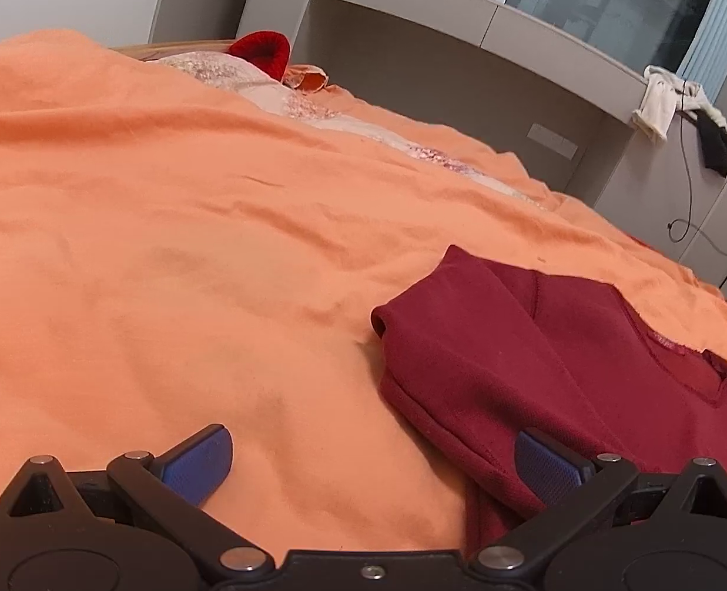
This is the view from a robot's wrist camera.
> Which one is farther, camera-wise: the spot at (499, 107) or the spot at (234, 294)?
spot at (499, 107)
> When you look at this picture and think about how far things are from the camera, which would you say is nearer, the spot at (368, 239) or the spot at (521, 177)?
spot at (368, 239)
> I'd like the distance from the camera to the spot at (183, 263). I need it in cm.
22.6
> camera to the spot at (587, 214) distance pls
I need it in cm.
102.9
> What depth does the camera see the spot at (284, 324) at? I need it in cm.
21.6
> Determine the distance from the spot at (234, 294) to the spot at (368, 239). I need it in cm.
13.5
